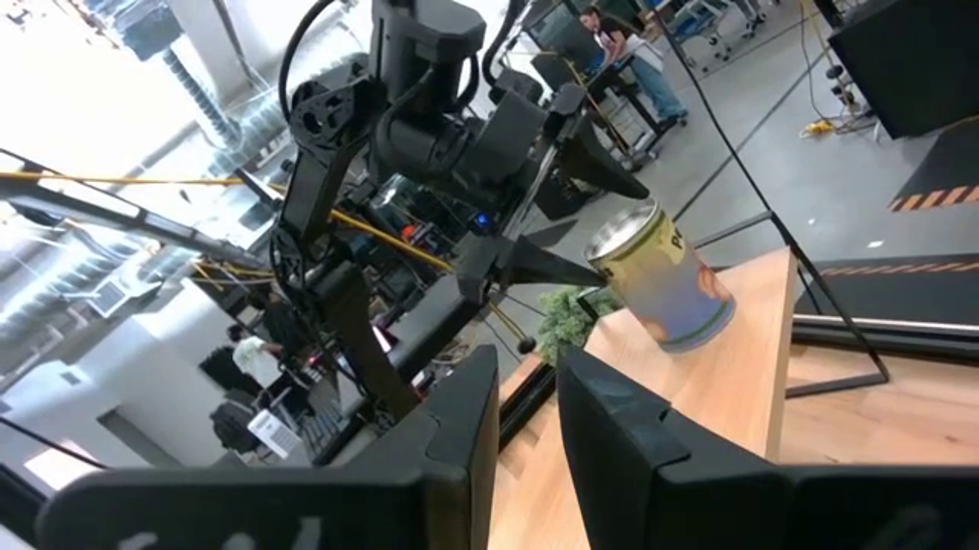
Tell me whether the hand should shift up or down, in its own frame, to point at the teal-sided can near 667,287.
Go down.

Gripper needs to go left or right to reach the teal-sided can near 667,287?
I'm going with right.

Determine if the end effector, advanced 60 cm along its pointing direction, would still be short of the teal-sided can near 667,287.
No.

